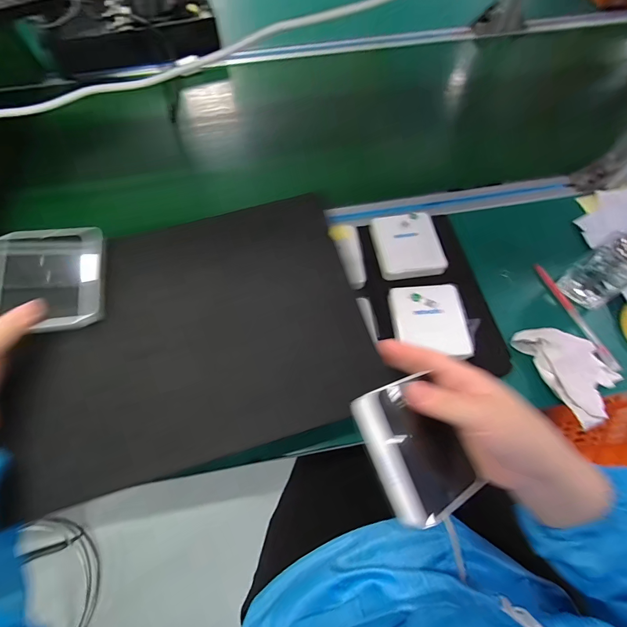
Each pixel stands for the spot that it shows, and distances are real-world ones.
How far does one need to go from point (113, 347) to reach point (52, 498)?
0.476 ft

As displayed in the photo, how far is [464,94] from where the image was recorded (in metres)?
0.961

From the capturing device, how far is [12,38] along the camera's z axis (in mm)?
637

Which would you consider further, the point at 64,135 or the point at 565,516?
the point at 64,135

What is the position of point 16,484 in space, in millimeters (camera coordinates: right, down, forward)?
(-243, 140, 278)

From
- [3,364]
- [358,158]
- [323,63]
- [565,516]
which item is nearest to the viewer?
[565,516]

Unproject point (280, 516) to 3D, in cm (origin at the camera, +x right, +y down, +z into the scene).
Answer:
(-6.2, 38.1, 63.6)

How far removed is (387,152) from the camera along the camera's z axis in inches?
56.24

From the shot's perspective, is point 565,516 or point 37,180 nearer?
point 565,516

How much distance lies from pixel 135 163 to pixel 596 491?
779 mm

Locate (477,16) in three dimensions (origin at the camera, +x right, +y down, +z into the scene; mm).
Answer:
(339, -617, 703)

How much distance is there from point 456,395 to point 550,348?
0.719 ft

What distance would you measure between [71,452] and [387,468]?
29.1 cm

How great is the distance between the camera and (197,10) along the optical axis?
702 millimetres

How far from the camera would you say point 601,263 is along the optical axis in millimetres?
406

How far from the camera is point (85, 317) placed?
318 mm

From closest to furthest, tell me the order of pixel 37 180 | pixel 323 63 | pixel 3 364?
pixel 3 364 < pixel 37 180 < pixel 323 63

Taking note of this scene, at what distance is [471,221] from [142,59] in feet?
2.354

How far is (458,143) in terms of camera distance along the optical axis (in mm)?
1076

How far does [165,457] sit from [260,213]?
0.305 metres

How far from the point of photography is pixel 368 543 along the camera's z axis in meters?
0.381

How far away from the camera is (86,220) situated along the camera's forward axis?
62.2 cm

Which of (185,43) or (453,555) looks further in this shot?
(185,43)
